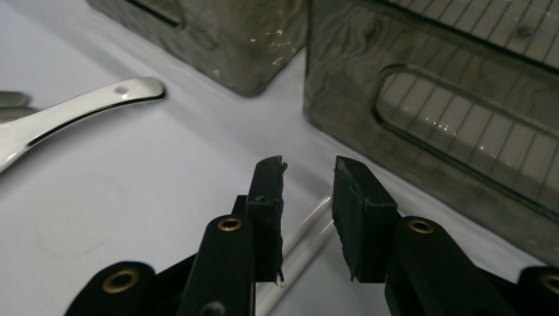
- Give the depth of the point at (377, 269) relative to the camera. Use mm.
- 70 mm
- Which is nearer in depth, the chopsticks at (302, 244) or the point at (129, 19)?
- the chopsticks at (302, 244)
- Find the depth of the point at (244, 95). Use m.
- 0.154 m
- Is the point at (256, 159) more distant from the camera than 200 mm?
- no
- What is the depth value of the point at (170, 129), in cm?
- 15.0 cm
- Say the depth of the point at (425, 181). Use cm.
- 12.1 cm
